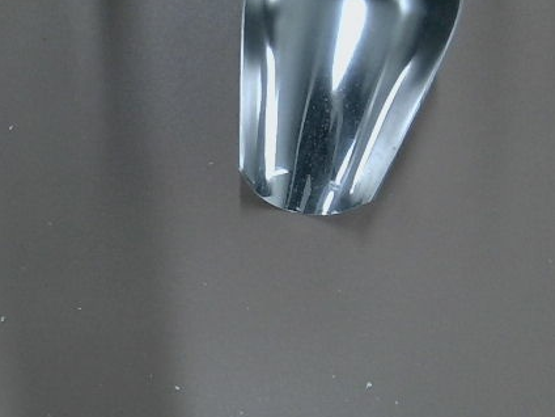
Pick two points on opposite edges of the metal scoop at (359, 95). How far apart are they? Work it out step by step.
Actual size ≈ 9.0 cm
Endpoints: (240, 95), (426, 95)
Size in the image = 426 − 240 = 186 px
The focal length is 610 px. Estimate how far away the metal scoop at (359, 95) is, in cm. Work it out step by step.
Depth = focal length × actual size / size in the image = 610 × 9.0 / 186 = 29.5 cm
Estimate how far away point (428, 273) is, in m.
0.319
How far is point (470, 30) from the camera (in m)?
0.310
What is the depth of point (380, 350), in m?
0.324
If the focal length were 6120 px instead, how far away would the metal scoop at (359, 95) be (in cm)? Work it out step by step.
Depth = focal length × actual size / size in the image = 6120 × 9.0 / 186 = 296.1 cm
